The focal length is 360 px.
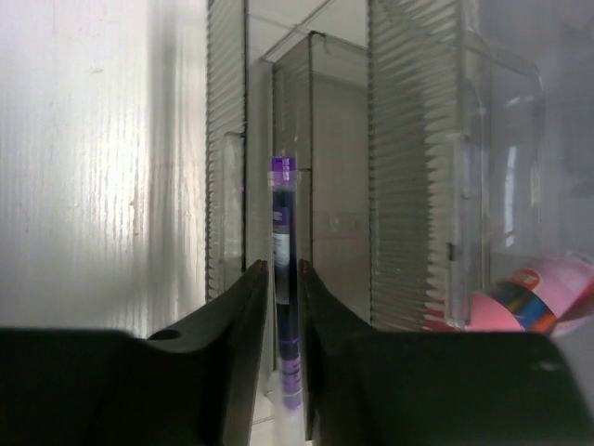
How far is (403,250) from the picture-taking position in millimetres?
159

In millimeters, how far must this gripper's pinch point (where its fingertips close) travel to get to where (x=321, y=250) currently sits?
140

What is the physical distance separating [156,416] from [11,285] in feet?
0.660

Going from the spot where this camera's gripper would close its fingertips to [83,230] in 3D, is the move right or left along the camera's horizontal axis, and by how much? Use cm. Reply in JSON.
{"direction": "left", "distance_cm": 11.7}

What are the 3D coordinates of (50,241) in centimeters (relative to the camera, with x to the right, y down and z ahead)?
(-13.7, 0.7, 19.9)

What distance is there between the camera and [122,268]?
219 mm

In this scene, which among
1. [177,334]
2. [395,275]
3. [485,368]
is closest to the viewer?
[485,368]

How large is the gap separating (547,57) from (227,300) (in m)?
0.249

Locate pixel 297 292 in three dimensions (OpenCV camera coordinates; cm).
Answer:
(0.0, 2.3, 13.0)

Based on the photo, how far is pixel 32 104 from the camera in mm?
195

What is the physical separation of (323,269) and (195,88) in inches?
6.29

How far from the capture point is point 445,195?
138mm

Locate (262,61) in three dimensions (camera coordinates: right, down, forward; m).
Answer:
(-0.026, -0.123, 0.266)

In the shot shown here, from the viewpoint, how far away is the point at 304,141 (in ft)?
0.931

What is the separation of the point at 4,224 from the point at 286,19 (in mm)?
232

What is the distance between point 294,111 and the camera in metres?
0.280

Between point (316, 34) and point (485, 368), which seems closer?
point (485, 368)

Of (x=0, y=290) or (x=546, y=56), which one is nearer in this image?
(x=0, y=290)

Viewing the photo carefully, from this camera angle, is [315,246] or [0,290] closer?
[0,290]

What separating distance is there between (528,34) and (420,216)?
0.560 feet

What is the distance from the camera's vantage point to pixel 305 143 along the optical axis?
28.4cm

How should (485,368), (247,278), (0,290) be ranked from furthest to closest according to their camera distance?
(0,290) > (247,278) > (485,368)

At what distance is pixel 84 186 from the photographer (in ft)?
0.683

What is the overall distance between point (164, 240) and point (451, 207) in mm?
173

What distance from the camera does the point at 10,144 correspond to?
0.623 feet

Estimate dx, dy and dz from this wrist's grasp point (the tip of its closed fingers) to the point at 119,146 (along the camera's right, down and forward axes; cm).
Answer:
(-10.1, -6.6, 6.8)

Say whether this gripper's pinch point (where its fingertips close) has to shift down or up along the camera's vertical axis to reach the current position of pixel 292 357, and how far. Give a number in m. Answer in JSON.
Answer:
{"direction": "down", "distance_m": 0.031}
